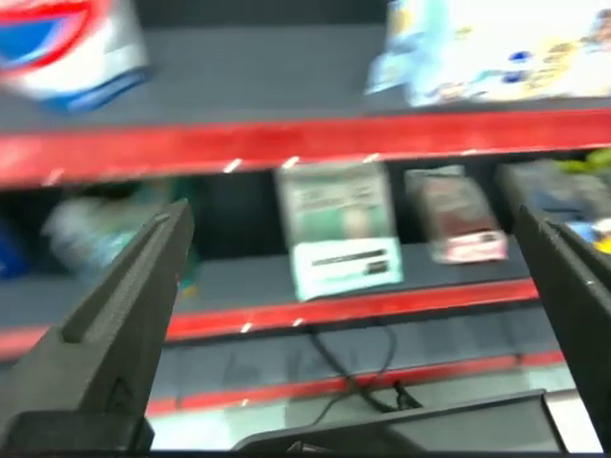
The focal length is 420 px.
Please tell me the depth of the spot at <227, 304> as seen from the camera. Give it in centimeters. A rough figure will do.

approx. 70 cm

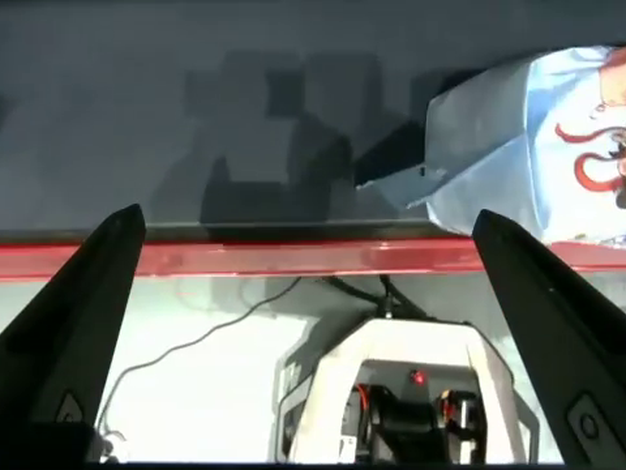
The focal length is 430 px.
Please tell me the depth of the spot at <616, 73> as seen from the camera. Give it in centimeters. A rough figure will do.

approx. 14 cm

